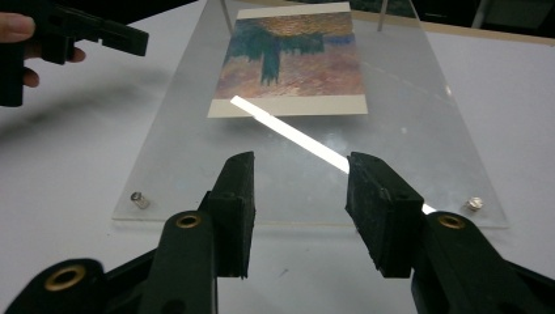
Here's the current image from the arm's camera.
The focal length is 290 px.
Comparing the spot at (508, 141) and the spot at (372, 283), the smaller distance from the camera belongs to the spot at (372, 283).
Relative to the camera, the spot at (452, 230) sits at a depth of 2.5 inches.
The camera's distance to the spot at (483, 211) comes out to 7.1 inches.
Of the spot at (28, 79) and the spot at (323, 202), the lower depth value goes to the spot at (323, 202).
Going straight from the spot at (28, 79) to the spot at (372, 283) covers 13.7 inches.
